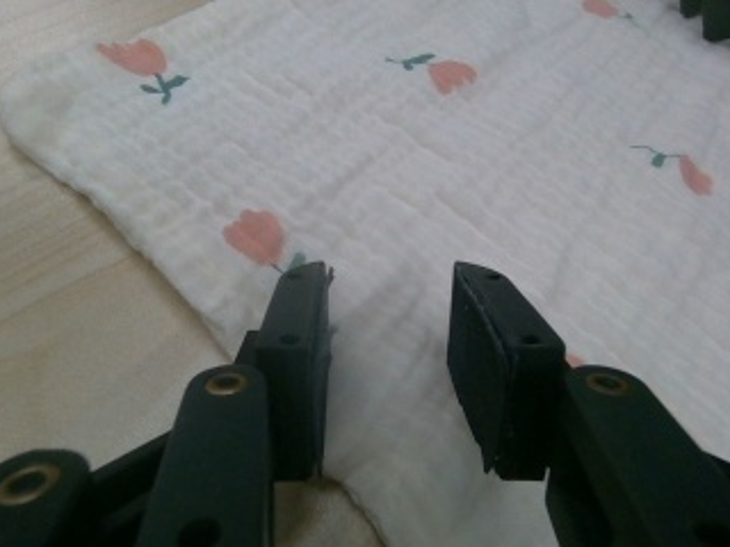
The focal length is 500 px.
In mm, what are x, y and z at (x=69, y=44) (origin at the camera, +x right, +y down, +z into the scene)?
(-92, -71, 148)

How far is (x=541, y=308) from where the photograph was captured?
131mm

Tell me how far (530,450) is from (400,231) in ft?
0.242

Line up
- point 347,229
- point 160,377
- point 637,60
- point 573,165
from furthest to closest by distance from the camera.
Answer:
point 637,60 > point 573,165 > point 347,229 > point 160,377

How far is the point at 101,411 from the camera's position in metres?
0.098

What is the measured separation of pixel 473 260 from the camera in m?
0.136

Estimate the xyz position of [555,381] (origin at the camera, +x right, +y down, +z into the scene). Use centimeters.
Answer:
(2.7, 1.6, 7.2)

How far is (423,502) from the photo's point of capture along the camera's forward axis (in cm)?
10.2

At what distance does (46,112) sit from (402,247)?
0.346ft

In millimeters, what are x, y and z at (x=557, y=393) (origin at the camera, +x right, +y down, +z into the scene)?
(27, 17, 72)

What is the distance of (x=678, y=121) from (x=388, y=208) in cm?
12.4

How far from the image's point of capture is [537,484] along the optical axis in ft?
0.353

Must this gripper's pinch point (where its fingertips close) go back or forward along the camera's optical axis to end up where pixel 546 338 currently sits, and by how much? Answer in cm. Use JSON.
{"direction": "back", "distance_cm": 4.0}

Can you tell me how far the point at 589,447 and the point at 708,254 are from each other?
0.126m

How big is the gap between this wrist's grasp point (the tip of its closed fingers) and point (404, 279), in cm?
1.7

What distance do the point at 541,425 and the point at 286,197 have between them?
89 mm

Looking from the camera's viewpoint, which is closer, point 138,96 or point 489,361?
point 489,361

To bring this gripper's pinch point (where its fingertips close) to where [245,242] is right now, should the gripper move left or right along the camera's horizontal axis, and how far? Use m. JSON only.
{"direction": "left", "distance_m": 0.035}

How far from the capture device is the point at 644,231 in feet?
0.507

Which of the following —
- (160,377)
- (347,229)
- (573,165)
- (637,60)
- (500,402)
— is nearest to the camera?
(500,402)

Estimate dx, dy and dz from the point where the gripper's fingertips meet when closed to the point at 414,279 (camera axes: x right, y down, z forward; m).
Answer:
(0.008, -0.006, 0.015)

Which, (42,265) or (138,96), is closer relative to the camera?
(42,265)

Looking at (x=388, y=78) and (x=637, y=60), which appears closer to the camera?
(x=388, y=78)

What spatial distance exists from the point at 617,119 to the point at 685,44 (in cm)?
7.2

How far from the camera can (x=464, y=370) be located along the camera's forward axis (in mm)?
90

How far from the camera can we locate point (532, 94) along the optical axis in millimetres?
179

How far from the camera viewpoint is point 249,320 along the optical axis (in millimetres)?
113
